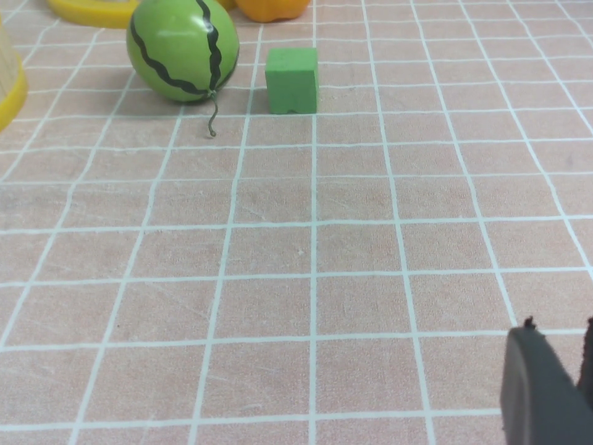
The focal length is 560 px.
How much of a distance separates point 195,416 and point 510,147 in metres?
0.264

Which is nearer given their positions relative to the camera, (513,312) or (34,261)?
(513,312)

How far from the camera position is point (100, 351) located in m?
0.269

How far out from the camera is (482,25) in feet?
1.680

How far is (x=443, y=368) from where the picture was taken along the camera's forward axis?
0.248 meters

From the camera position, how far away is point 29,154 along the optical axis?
1.286 ft

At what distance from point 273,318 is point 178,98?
8.25 inches

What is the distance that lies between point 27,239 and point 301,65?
8.19 inches

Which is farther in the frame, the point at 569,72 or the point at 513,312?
the point at 569,72

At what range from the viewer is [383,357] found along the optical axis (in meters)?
0.255

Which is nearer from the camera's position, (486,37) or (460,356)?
(460,356)

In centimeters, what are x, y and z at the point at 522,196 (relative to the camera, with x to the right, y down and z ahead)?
(13.7, -1.6, 33.3)

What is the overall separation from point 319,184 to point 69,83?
0.238m

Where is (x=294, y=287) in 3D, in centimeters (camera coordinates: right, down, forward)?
(-0.1, 3.4, 29.1)

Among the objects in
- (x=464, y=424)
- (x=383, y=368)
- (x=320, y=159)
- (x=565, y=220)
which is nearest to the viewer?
(x=464, y=424)

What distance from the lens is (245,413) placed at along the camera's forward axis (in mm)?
239

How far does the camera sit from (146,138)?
40.2 cm

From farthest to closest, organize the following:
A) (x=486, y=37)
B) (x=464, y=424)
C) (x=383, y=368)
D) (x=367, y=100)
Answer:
(x=486, y=37) > (x=367, y=100) > (x=383, y=368) > (x=464, y=424)

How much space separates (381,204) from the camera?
1.101 ft

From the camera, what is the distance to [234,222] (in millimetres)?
331

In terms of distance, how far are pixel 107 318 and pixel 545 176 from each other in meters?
0.269

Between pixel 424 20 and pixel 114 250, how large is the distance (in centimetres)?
36.4

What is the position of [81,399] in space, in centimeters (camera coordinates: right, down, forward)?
(-9.3, 7.7, 25.0)
